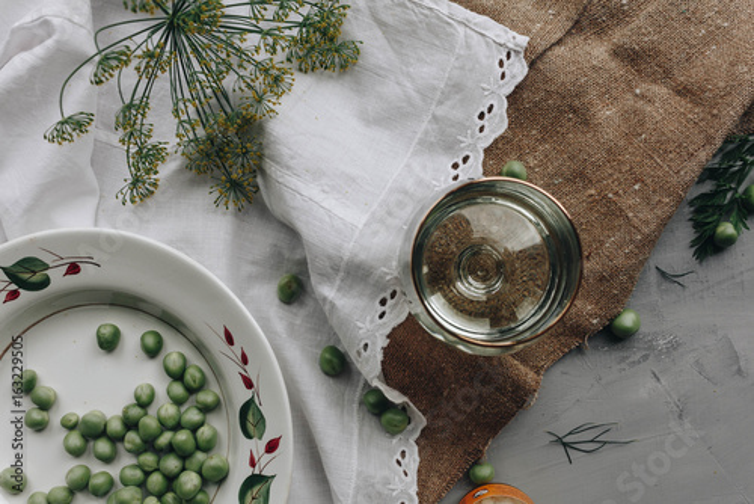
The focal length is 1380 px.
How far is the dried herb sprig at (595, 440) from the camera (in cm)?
57.6
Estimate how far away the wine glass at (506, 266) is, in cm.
53.3
